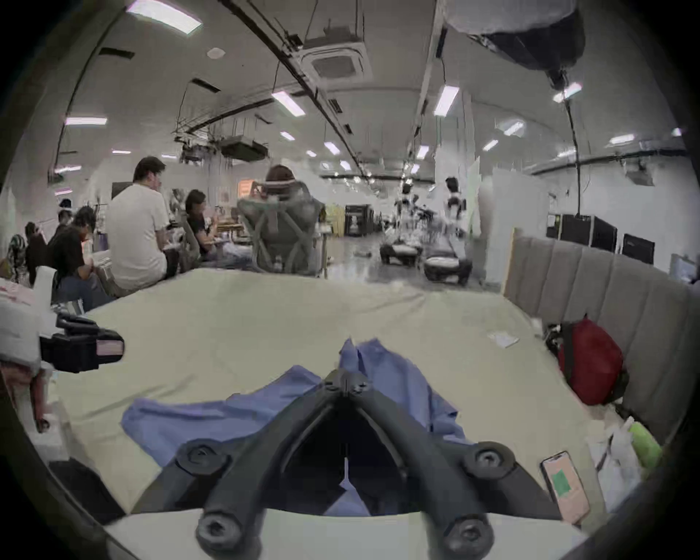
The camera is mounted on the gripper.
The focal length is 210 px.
- How far off is the surface at (385, 127) from the surface at (255, 109)?
1) 443 centimeters 2) 3644 centimeters 3) 1806 centimeters 4) 895 centimeters
- 1
- How much farther from the camera is the surface at (452, 140) than the surface at (181, 205)?
1) 323 centimeters 2) 669 centimeters 3) 465 centimeters
- 1
- camera to the surface at (404, 403) distance pls
1) 34 centimeters 2) 55 centimeters
- 1
- For this image, is the surface at (197, 165) less than 1000 centimeters away from the camera?
1) No 2) Yes
- 2
- Tell me how far into the scene the surface at (505, 147) sits, measured from the camera.
1) 258 centimeters 2) 1404 centimeters 3) 799 centimeters 4) 454 centimeters
- 4
- From this vantage point, how far off is the surface at (385, 127)?
1) 1119 centimeters 2) 584 centimeters
- 2
